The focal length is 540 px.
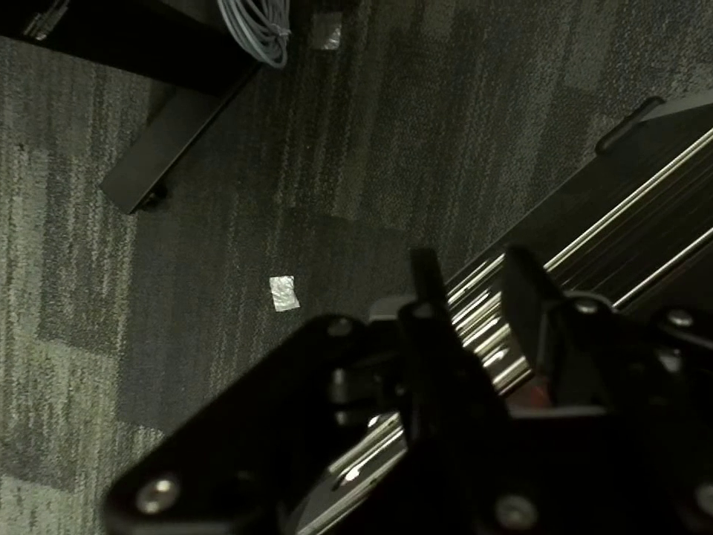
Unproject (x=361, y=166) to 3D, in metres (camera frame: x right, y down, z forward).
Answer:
(0.010, -0.186, 1.001)

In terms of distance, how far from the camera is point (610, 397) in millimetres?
91

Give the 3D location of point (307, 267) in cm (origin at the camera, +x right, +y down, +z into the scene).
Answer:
(-9.1, 0.1, 105.1)

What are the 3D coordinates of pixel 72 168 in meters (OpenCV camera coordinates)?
(-0.557, -0.196, 1.127)

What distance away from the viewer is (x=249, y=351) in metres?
1.10

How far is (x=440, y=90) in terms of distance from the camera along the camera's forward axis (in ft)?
3.12

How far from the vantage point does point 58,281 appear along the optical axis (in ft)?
3.85

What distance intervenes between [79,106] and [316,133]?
472 mm

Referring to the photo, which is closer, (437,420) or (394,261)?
(437,420)

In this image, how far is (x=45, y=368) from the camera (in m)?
1.21

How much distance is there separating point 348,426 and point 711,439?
7.2cm

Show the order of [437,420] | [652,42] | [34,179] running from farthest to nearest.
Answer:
[34,179]
[652,42]
[437,420]

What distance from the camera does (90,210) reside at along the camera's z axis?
113.2 cm

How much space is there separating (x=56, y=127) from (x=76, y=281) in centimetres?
30.7

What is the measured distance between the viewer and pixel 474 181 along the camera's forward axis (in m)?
0.96

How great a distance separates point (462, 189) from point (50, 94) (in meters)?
0.82

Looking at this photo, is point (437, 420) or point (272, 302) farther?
point (272, 302)

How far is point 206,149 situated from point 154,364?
450mm

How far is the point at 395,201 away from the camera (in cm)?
99.5

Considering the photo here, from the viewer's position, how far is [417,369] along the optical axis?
0.10m

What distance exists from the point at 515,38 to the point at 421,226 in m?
0.36

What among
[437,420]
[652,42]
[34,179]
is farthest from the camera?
[34,179]

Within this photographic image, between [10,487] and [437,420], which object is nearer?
[437,420]
